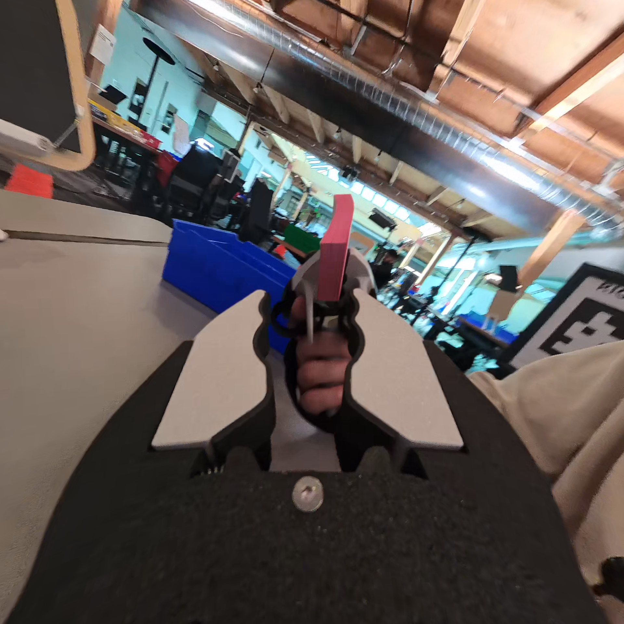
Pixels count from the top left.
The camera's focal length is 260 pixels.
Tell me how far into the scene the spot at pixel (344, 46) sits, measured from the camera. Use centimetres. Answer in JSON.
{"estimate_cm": 340.4}
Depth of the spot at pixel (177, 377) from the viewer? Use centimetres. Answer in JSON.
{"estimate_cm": 7.8}
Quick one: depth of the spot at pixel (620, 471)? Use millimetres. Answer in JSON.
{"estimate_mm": 267}
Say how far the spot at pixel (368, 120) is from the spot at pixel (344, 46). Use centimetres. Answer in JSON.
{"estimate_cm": 87.5}
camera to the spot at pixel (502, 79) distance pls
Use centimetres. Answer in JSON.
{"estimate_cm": 307.6}
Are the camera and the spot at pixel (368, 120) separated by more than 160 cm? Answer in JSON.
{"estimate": true}
